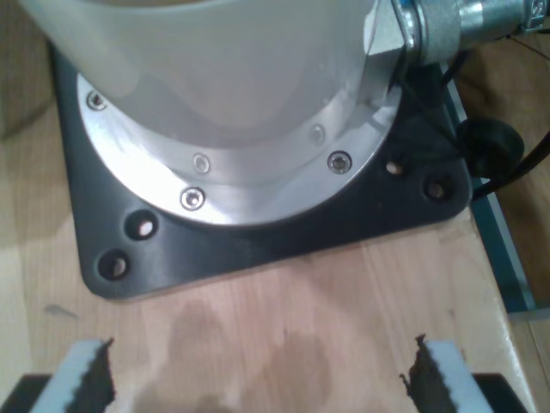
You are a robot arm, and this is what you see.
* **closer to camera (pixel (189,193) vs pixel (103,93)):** pixel (103,93)
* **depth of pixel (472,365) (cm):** 18.6
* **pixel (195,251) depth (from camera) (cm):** 19.4
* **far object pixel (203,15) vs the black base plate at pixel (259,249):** black base plate at pixel (259,249)
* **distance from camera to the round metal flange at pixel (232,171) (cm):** 18.0
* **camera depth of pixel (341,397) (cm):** 18.4
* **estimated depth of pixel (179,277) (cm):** 19.2
